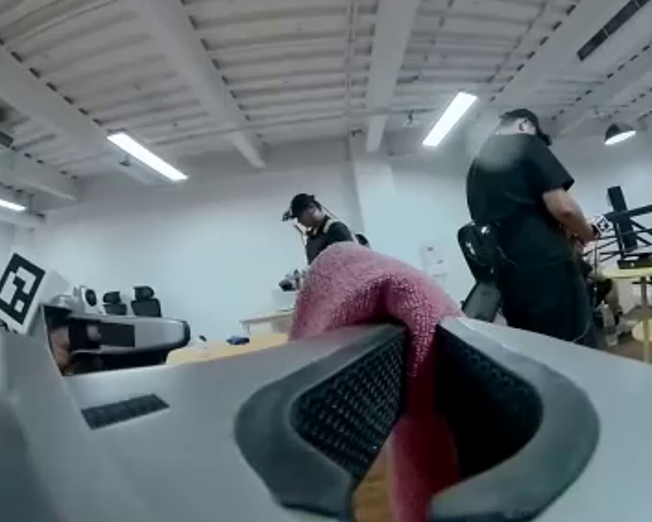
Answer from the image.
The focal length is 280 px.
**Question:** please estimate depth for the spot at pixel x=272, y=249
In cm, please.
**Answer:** 415.5 cm, roughly.

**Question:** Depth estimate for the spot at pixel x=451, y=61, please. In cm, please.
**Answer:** Looks like 228.2 cm.

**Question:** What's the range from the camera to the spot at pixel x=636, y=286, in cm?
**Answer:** That's 177.4 cm.

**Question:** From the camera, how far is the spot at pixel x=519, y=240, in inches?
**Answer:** I'd say 36.4 in.

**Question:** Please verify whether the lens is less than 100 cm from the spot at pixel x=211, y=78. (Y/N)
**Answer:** N

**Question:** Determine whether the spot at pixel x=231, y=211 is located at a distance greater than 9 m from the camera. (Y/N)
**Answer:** N

